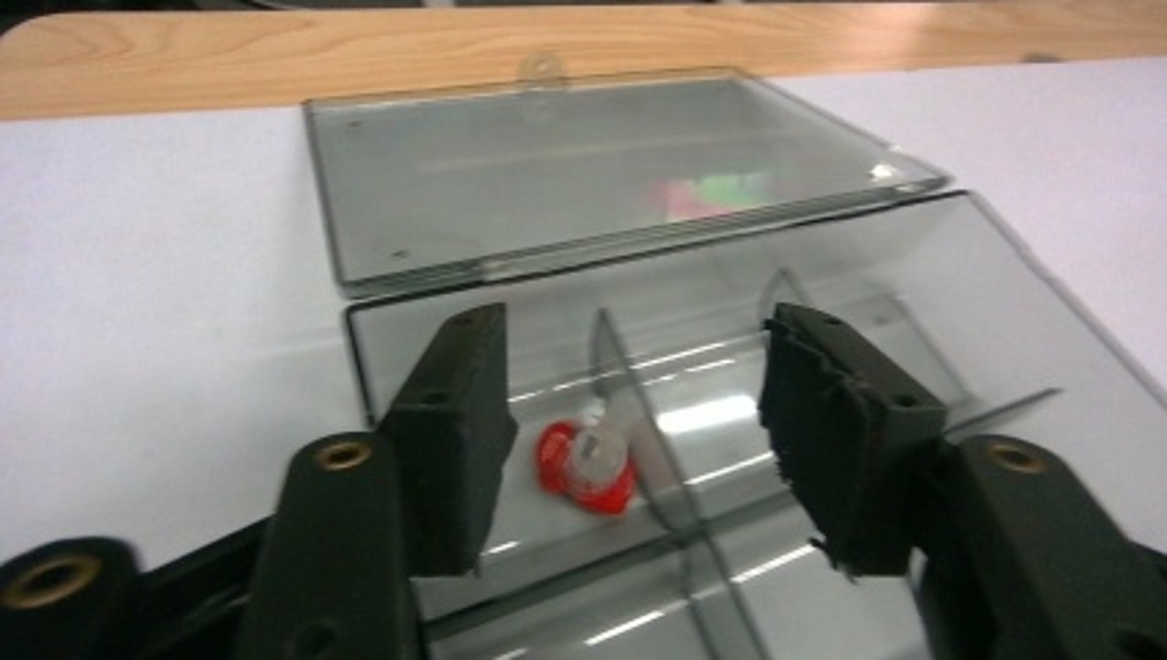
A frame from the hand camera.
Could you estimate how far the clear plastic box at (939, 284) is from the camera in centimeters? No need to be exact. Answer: ~22 cm
